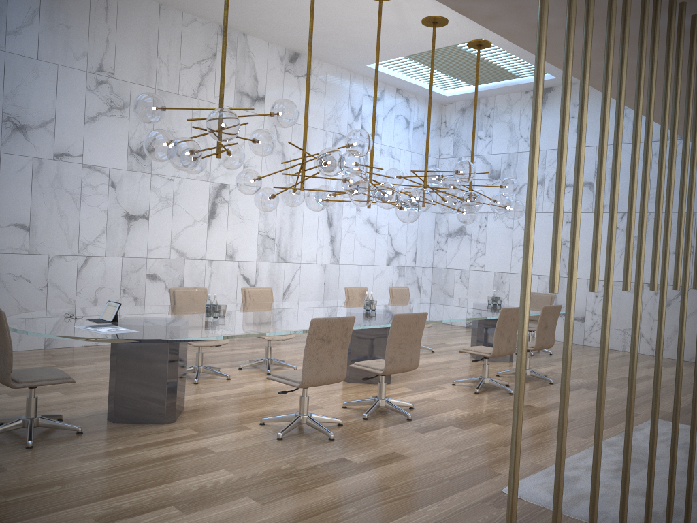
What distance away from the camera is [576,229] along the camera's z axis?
1.56m

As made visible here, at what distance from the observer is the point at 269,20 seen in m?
9.28

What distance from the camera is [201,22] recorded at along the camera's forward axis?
9376mm

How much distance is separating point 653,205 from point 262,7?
735cm

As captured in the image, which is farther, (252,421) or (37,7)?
(37,7)

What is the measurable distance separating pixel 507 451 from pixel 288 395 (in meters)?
2.38

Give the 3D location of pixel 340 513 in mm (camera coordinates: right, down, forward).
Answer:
(-46, 1476, 3534)

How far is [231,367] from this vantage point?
7.51 metres

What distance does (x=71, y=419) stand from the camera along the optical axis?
16.5 ft

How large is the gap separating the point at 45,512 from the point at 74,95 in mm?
6290

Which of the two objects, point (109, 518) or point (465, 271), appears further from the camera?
point (465, 271)

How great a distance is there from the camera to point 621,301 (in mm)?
10924

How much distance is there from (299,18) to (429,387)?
581 centimetres

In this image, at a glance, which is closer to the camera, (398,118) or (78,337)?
(78,337)

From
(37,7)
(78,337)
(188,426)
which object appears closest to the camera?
(78,337)

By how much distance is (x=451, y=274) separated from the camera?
13.5 metres

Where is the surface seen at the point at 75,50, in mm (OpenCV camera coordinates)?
(-3651, -2814, 8064)

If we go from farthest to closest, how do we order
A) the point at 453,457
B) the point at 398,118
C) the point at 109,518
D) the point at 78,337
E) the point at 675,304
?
the point at 398,118 → the point at 675,304 → the point at 453,457 → the point at 78,337 → the point at 109,518

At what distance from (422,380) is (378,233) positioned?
5.54 m

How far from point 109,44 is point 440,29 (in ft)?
15.9

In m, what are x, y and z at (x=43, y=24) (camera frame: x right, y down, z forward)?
(-3.92, -3.04, 7.77)

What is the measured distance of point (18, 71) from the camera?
759 centimetres

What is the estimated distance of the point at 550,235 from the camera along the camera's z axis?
11912mm
